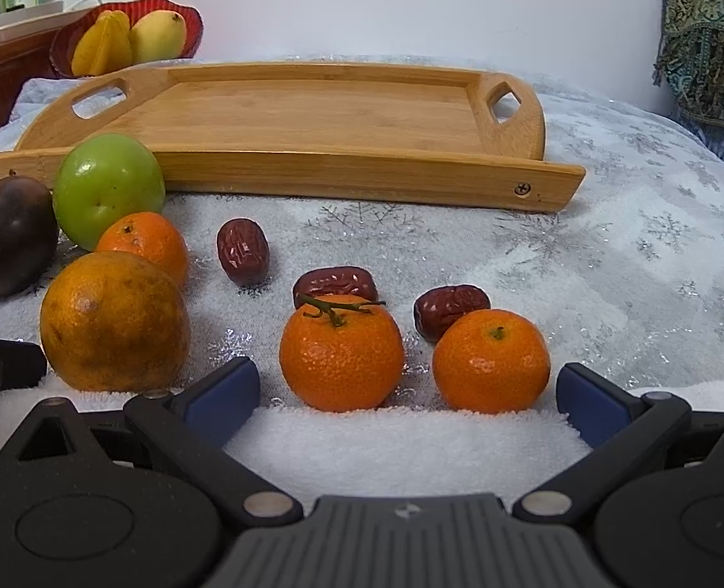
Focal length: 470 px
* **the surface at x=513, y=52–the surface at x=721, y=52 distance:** 33.0 centimetres
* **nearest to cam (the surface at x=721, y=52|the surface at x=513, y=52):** the surface at x=721, y=52
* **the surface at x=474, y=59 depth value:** 67.5 centimetres
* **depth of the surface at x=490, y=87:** 36.1 centimetres
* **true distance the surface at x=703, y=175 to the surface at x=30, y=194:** 45.1 centimetres
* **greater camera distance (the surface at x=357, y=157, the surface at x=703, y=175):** the surface at x=703, y=175
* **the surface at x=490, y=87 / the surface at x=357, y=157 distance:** 20.4 centimetres
